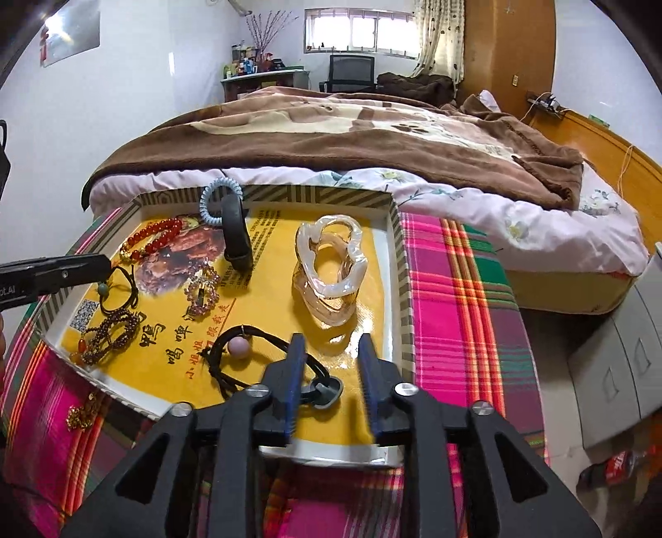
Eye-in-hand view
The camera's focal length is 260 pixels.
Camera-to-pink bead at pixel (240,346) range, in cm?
14.3
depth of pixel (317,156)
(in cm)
50.3
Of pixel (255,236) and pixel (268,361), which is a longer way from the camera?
pixel (255,236)
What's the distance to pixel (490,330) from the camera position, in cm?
16.6
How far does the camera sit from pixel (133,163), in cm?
47.5
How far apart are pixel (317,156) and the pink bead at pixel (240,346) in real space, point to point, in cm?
46.9
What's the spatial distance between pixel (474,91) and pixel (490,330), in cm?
222.3
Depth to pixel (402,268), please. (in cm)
17.1
